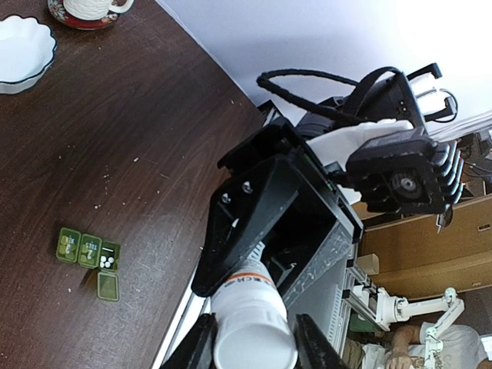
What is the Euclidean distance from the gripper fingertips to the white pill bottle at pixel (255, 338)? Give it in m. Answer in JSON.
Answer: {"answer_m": 0.014}
